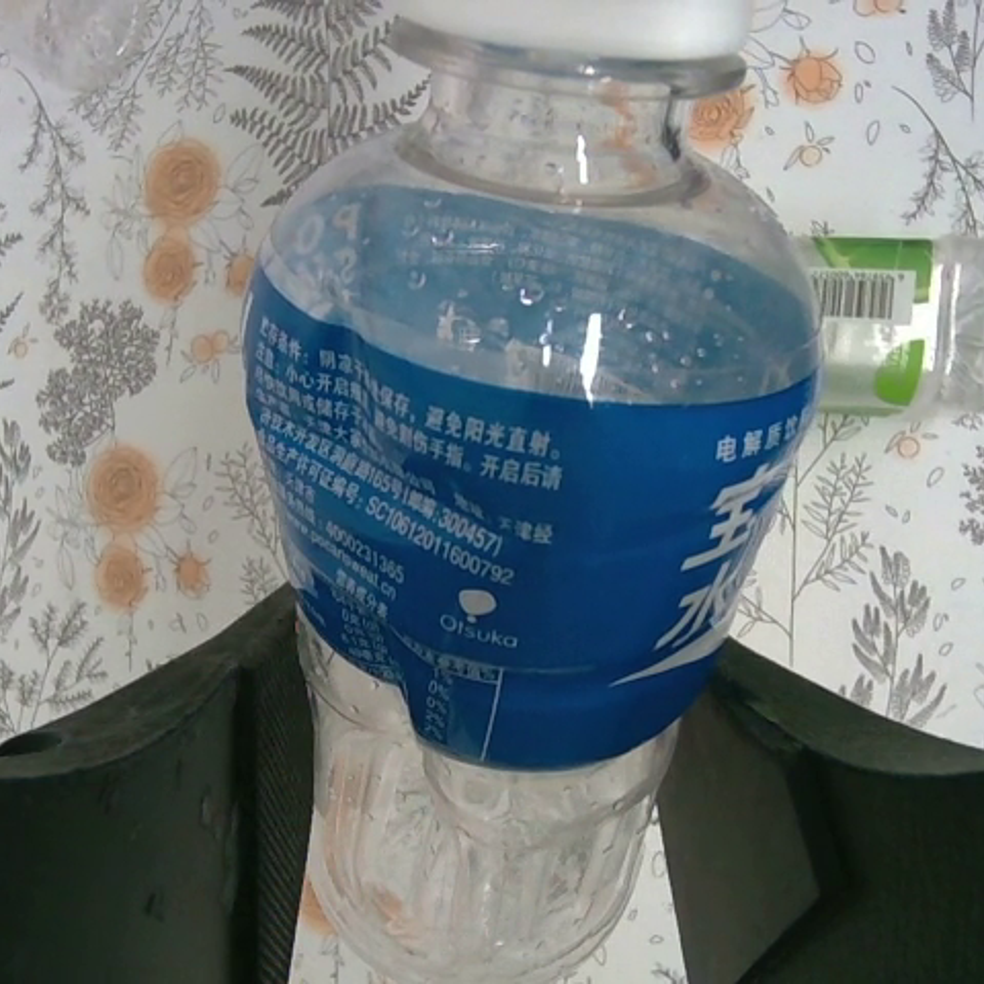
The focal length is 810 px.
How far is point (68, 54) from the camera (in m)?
0.390
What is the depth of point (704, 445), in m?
0.066
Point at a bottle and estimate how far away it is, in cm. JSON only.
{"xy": [531, 343], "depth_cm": 6.6}
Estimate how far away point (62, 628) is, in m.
0.389
